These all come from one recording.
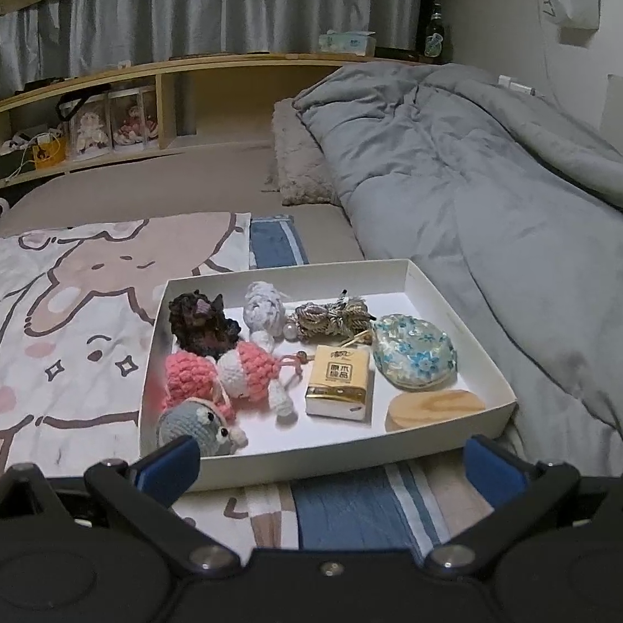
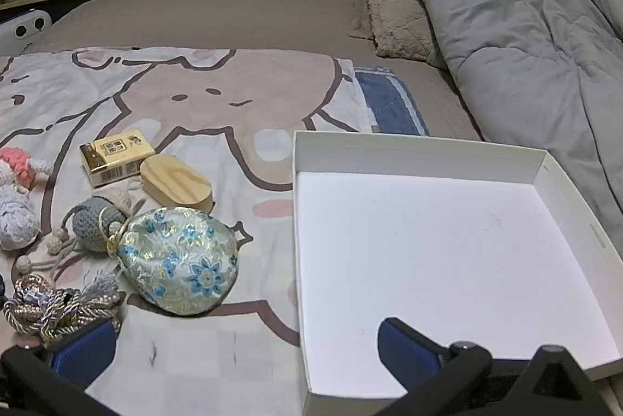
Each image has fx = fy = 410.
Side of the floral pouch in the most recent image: left.
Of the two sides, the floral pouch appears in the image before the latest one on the right.
